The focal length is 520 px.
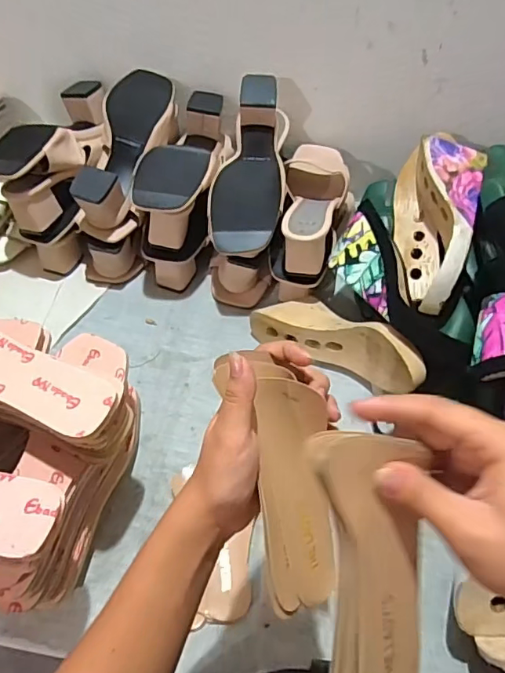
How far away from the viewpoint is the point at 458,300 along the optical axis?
62.9 centimetres

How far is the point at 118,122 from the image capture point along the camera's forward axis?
68.3 cm

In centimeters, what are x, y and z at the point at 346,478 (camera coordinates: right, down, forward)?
(4.5, 6.7, 24.4)

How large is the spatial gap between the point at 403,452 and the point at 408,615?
0.090 metres

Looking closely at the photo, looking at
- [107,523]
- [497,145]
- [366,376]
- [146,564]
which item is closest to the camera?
[146,564]

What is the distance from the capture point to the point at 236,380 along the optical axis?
0.302m

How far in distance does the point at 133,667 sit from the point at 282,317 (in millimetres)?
434

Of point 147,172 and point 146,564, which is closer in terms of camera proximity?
point 146,564

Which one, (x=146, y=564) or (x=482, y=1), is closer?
(x=146, y=564)

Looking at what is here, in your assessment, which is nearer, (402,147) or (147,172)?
(147,172)

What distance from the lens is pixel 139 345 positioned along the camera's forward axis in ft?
2.288

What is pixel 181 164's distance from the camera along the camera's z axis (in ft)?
2.149

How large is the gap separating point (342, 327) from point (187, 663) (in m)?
0.384

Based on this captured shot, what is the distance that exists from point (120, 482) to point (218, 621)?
0.179 m

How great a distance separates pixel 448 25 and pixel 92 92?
487 millimetres

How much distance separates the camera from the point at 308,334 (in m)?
0.644

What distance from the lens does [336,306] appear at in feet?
2.391

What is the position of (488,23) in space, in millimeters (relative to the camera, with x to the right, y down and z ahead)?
(280, -371, 613)

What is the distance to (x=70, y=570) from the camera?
1.620 feet

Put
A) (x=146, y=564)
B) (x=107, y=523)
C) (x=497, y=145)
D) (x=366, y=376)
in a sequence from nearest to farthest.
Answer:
(x=146, y=564) → (x=107, y=523) → (x=366, y=376) → (x=497, y=145)

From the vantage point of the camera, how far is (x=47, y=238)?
0.714m

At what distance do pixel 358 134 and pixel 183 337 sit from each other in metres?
0.394

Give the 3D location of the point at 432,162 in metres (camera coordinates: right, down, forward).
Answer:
(0.219, -0.211, 0.628)
